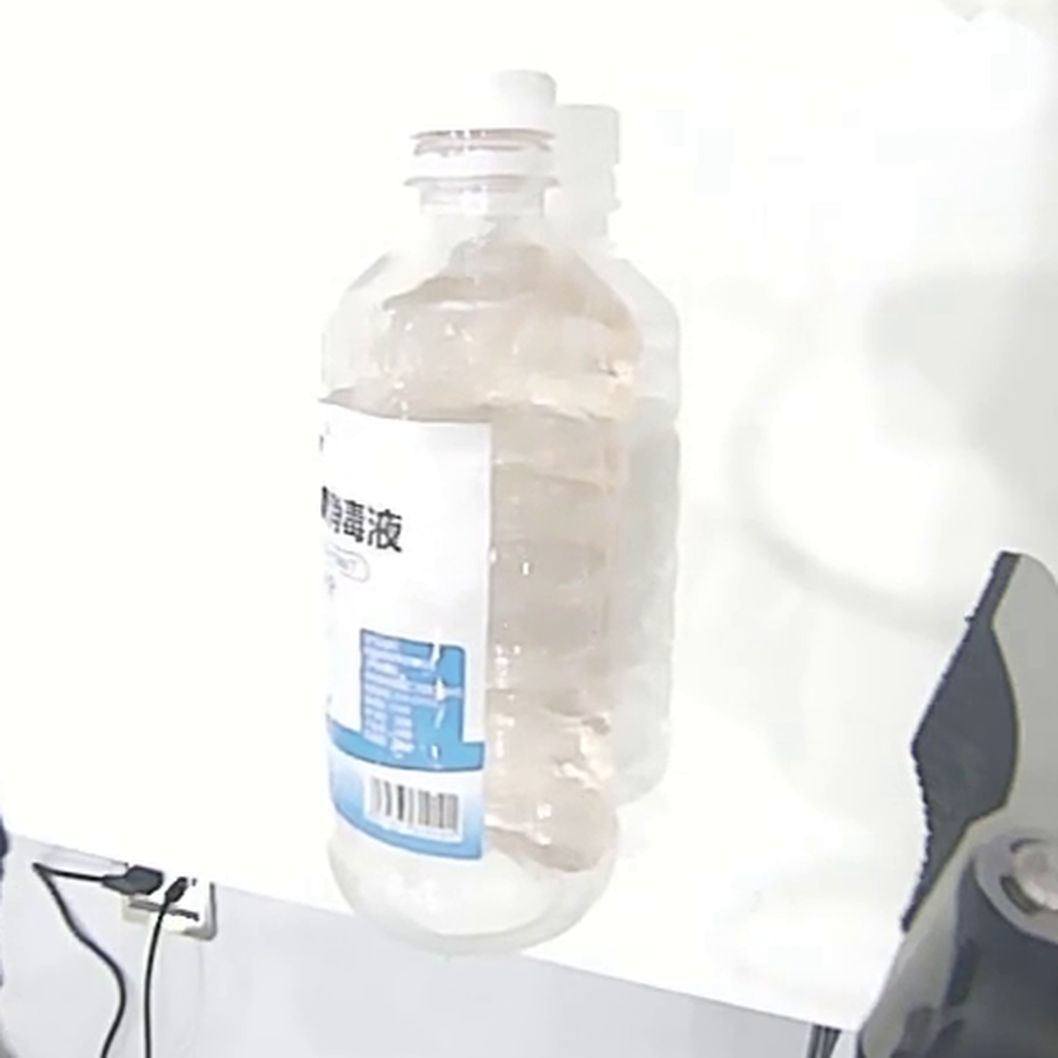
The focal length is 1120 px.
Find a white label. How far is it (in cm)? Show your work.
Position in the image: (403, 496)
Edge pixels: (405, 422), (405, 847)
Size in pixels = 847 − 422 = 425 px
Real size ≈ 8.6 cm
Distance = focal length × real size / size in pixels = 1120 × 8.6 / 425 = 22.7 cm
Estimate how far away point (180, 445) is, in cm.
30.0
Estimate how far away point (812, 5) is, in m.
0.225
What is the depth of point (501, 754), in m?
0.224
